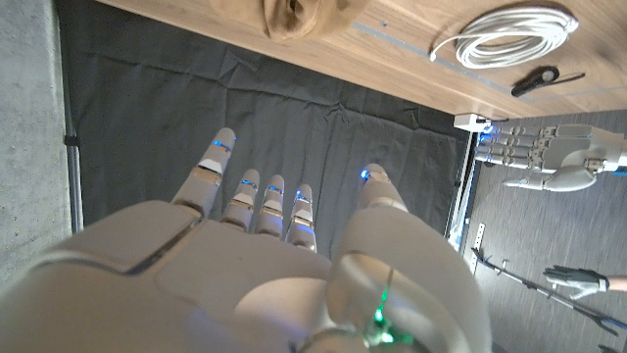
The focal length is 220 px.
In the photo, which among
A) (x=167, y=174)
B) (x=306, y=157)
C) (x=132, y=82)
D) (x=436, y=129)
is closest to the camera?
(x=132, y=82)

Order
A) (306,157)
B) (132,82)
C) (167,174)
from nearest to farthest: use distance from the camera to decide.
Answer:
(132,82), (167,174), (306,157)

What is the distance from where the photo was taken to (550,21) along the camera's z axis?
310 mm

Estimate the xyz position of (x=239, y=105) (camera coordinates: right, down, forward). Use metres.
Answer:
(-0.228, -0.230, 0.709)

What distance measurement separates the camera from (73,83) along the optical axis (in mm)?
569

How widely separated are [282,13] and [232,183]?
1.815 ft

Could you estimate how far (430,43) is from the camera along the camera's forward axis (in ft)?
1.405

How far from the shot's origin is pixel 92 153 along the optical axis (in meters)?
0.621

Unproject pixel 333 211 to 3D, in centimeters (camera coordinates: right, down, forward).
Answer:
(10.5, 11.8, 93.7)

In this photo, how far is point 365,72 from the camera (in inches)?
23.33

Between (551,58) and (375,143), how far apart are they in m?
0.549

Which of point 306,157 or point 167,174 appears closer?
point 167,174

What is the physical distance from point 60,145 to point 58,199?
13.5cm

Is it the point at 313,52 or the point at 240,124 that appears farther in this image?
the point at 240,124

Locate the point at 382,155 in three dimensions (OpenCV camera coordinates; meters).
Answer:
(0.328, -0.109, 0.972)

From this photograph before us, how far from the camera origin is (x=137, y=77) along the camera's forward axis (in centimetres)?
60.9

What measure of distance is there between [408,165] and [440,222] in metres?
0.435

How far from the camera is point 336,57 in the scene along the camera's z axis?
532 mm

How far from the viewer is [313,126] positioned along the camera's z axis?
814 millimetres

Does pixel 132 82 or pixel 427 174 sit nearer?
pixel 132 82

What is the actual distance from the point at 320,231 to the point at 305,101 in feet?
1.622

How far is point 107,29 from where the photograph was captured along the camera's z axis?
21.77 inches

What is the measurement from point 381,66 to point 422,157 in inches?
26.52
